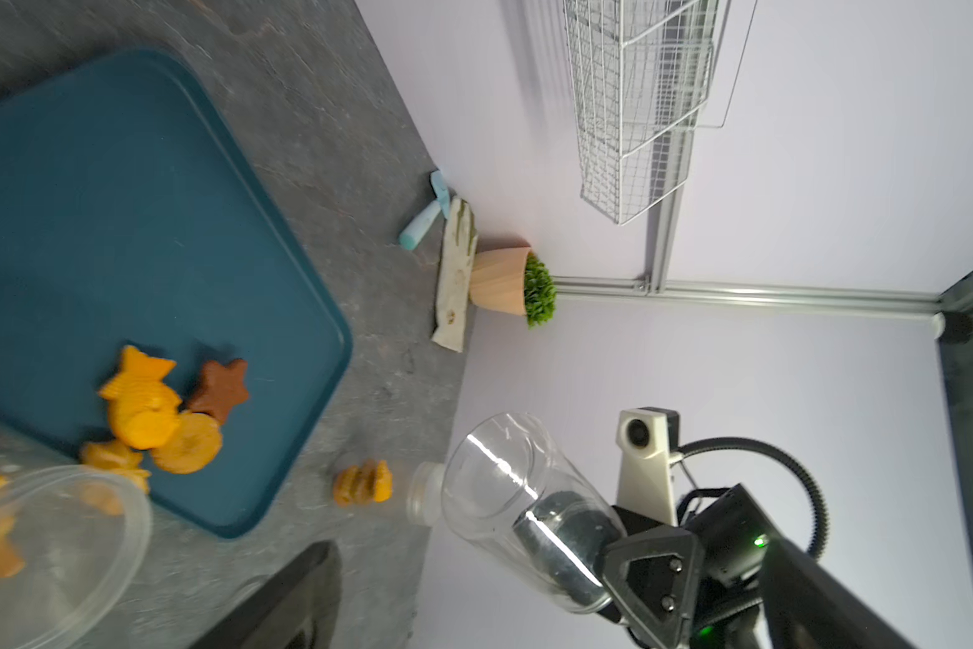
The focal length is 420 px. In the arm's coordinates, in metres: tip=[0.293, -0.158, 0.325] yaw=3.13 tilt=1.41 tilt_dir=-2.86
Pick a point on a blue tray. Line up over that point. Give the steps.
Blue tray: at (111, 231)
Spot straight below the gripper: left of the image
Error right in the image ≈ 0.134 m
Error up in the image ≈ 0.076 m
Image right, in the arm's axes = (cos(yaw), sin(yaw)) = (cos(3.13), sin(3.13)) = (-1.000, 0.012)
Image up, in the arm's axes = (-sin(yaw), cos(yaw)) = (-0.012, -1.000)
Move = error right × image right + error up × image up = 0.134 × (-1.000, 0.012) + 0.076 × (-0.012, -1.000) = (-0.135, -0.074) m
New position = tip + move = (0.293, -0.158) + (-0.135, -0.074) = (0.158, -0.232) m
Distance to move = √((-0.135)² + (-0.074)²) = 0.154 m
Lined up to begin with (within 0.02 m)? 0.154 ≥ 0.02, so no
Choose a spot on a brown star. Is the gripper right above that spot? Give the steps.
Brown star: at (219, 395)
Spot straight below the gripper: left of the image
Error right in the image ≈ 0.176 m
Error up in the image ≈ -0.037 m
Image right, in the arm's axes = (cos(yaw), sin(yaw)) = (cos(3.13), sin(3.13)) = (-1.000, 0.012)
Image up, in the arm's axes = (-sin(yaw), cos(yaw)) = (-0.012, -1.000)
Move = error right × image right + error up × image up = 0.176 × (-1.000, 0.012) + (-0.037) × (-0.012, -1.000) = (-0.176, 0.039) m
New position = tip + move = (0.293, -0.158) + (-0.176, 0.039) = (0.117, -0.119) m
Distance to move = √((-0.176)² + 0.039²) = 0.180 m
Lined up (within 0.02 m)? 0.180 ≥ 0.02, so no
